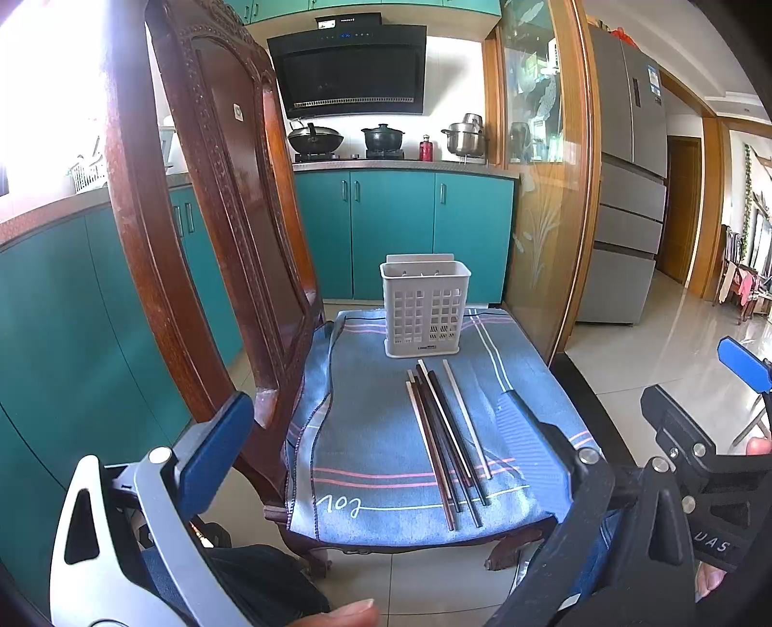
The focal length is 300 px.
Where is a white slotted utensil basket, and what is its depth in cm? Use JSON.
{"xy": [424, 288], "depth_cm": 47.2}
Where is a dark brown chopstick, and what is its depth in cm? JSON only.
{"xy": [433, 451], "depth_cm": 34.0}
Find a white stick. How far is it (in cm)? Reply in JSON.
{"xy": [446, 364], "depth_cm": 49.9}
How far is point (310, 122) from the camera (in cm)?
166.4
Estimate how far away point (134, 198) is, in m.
0.128
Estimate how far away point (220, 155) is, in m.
0.240
